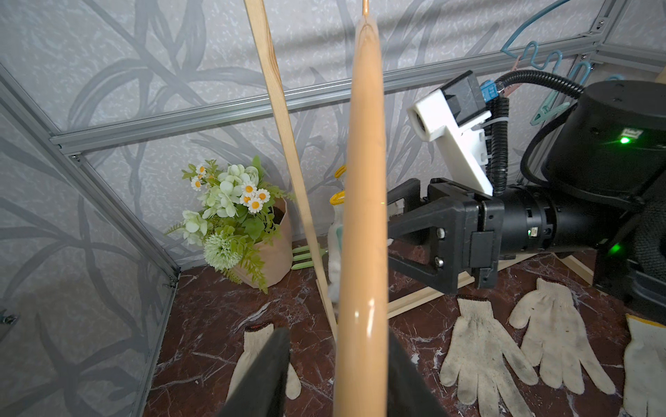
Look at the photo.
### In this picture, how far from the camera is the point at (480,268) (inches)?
about 6.7 in

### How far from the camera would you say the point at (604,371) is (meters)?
about 0.425 m

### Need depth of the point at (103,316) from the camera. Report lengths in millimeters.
about 483 mm

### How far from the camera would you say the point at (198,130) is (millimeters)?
about 504 mm

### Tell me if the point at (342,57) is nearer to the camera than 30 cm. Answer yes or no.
no

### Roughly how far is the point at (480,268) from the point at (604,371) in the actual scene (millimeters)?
about 524 mm

